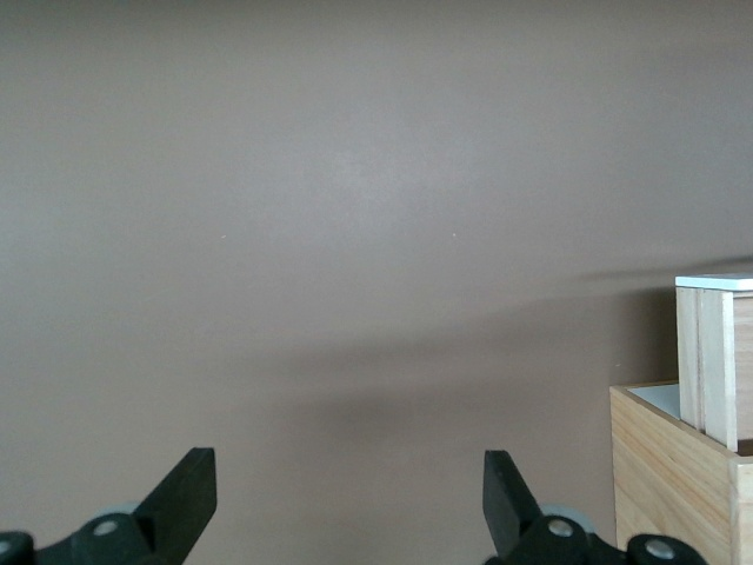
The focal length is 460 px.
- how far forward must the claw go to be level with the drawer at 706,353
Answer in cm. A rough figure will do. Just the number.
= 24
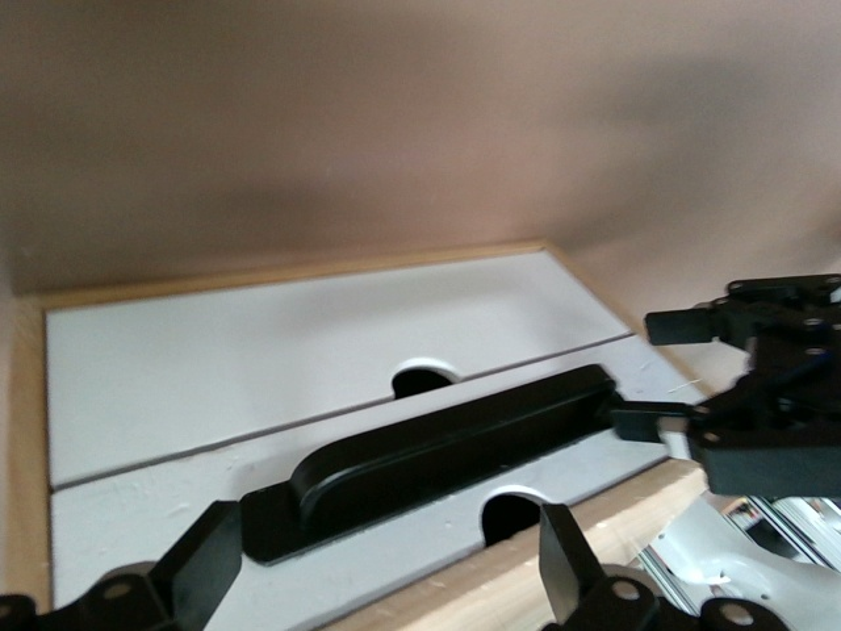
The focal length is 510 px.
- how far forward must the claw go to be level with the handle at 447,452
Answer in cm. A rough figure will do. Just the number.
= 5
